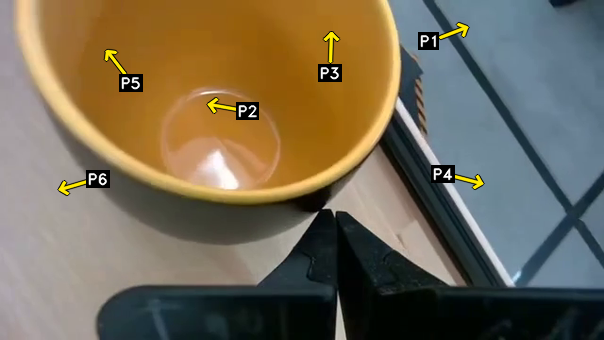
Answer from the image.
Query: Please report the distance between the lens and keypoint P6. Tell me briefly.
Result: Keypoint P6 sits about 17.2cm away.
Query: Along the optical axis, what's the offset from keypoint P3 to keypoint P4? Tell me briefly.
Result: That's about 128.3cm.
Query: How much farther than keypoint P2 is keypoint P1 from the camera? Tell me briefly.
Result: Just about 142.2cm.
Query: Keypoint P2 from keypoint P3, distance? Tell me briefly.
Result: Straight line: 7.2cm.
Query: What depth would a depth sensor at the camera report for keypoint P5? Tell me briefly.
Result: Depth: 10.7cm.
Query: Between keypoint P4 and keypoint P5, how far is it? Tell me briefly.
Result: Best guess: 156.7cm.
